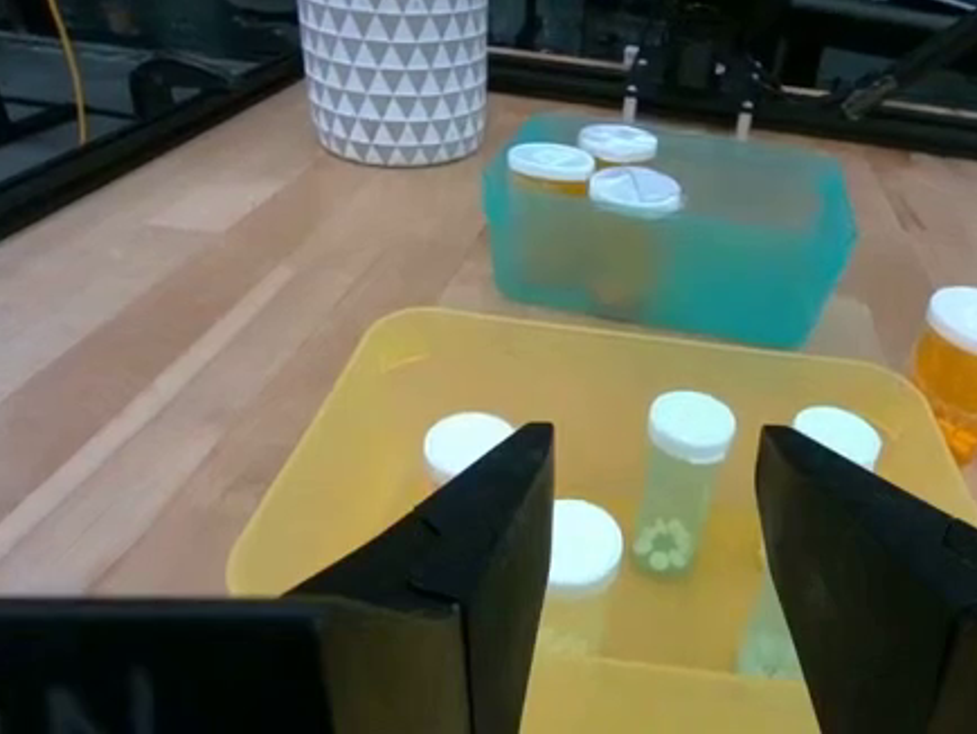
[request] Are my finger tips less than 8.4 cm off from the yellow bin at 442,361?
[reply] No.
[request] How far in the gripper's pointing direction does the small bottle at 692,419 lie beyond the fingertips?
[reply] The small bottle at 692,419: 10.8 cm.
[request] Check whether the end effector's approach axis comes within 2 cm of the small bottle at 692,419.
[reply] No.
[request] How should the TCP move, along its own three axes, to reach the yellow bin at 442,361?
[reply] Measured from the fingertips in the gripper's own frame, the yellow bin at 442,361 lies 6.4 cm left, 4.2 cm down and 14.8 cm forward.
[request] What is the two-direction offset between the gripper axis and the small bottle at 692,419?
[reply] Move the gripper 2.1 cm right and 4.6 cm down.
